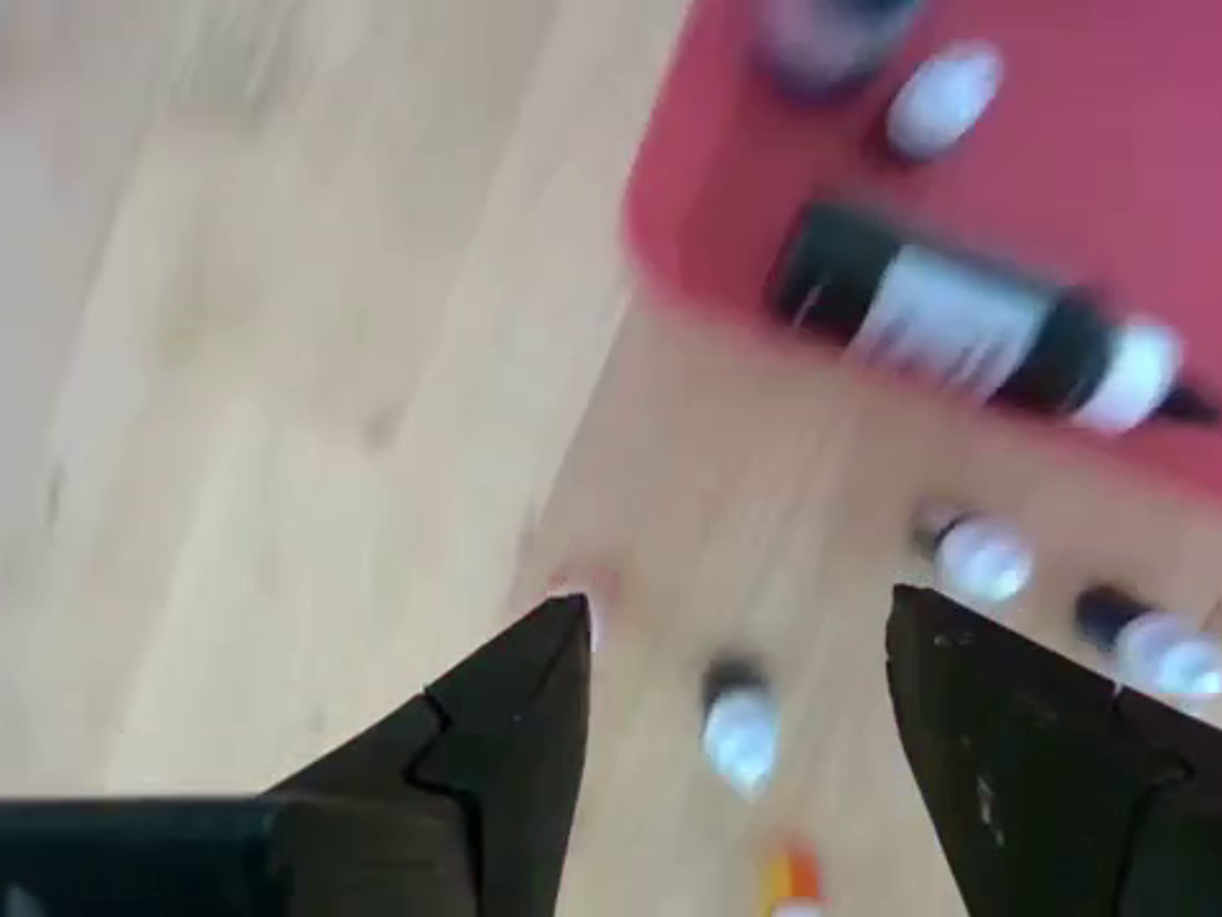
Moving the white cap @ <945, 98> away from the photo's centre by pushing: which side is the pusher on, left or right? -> left
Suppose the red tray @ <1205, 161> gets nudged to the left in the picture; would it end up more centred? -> yes
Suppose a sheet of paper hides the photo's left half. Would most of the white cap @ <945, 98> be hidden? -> no
